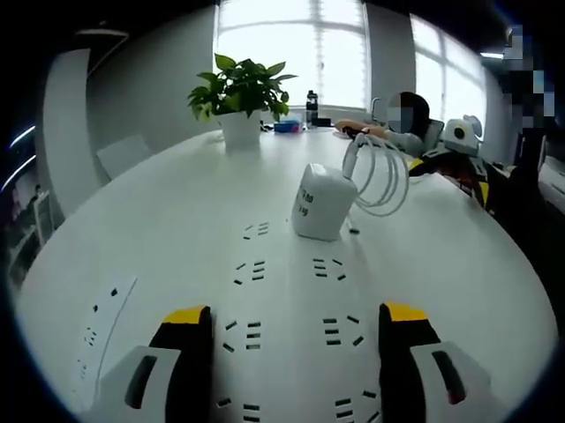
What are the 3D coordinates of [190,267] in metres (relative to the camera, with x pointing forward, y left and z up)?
(0.158, 0.097, -0.043)

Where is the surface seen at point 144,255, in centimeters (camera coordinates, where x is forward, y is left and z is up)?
(16.7, 17.2, -3.8)

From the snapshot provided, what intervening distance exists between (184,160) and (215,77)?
0.30m

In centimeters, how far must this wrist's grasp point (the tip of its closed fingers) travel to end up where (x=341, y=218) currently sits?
6.9

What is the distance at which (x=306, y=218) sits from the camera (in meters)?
0.14

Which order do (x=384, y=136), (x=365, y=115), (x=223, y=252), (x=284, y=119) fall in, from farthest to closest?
(x=365, y=115) > (x=284, y=119) > (x=384, y=136) > (x=223, y=252)

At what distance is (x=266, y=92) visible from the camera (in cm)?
49.6

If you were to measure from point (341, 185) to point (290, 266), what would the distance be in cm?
6.6

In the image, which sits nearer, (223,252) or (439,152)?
(223,252)

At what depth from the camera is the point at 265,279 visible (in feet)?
0.38

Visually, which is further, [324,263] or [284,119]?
[284,119]

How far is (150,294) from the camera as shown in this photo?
0.13 meters

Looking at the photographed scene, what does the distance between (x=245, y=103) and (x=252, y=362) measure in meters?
0.59

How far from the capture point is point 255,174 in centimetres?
35.6

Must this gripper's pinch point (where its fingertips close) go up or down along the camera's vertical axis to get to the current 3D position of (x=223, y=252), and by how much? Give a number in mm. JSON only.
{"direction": "up", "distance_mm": 21}

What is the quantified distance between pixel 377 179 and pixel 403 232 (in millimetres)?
168

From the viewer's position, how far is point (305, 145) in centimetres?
56.8

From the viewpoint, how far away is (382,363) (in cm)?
6.1

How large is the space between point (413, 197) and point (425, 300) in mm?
208

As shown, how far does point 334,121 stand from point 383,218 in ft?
6.56

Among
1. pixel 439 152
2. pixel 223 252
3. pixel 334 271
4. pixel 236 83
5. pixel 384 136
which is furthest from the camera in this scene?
pixel 384 136

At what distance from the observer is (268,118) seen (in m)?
1.74

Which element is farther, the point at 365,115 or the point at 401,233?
the point at 365,115

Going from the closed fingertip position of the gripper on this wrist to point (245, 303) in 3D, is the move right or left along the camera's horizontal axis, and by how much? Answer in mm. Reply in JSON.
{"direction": "left", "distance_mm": 24}

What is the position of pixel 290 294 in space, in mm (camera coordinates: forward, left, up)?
(103, 0, -42)

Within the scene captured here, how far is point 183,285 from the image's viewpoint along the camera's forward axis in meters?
0.14

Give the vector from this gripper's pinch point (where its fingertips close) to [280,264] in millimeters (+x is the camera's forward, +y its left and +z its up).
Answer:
(3, 5, 21)
